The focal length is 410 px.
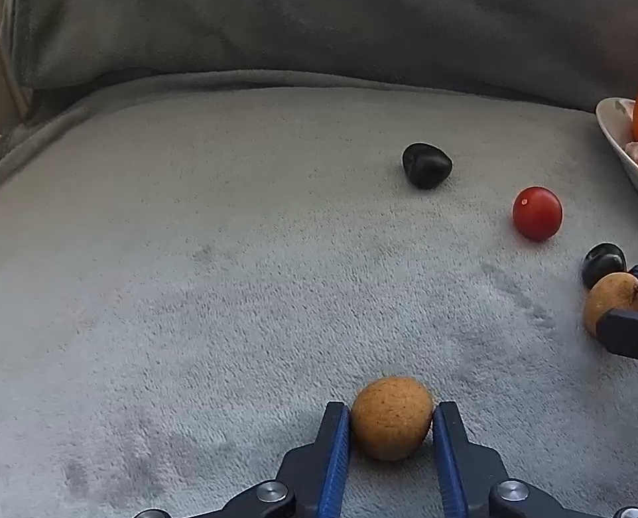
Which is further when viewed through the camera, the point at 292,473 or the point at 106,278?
the point at 106,278

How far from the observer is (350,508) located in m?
0.101

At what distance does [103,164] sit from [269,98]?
11.3cm

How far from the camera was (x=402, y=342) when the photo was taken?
139 millimetres

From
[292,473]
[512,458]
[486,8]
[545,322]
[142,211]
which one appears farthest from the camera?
[486,8]

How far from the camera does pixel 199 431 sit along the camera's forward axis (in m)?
0.118

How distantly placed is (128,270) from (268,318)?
68 millimetres

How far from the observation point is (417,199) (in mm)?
190

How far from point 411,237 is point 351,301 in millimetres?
44

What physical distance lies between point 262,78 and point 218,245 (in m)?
0.155

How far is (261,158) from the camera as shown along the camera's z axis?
8.31 inches

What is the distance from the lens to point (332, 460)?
8.7 cm

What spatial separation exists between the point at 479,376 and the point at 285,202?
4.48 inches

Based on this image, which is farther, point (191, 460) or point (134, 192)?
point (134, 192)

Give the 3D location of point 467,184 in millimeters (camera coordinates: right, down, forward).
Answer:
(75, -40, 199)

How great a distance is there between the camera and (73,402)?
0.123m

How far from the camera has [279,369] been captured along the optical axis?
133 millimetres

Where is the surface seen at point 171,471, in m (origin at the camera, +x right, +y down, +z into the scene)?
(-0.049, 0.063, 0.108)

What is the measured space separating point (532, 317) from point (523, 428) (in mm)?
49

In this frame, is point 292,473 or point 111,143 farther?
point 111,143

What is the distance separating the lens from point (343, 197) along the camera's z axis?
19.0 centimetres

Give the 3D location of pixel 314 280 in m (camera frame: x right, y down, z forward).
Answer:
(-0.002, 0.008, 0.158)

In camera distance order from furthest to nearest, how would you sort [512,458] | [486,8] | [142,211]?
[486,8]
[142,211]
[512,458]
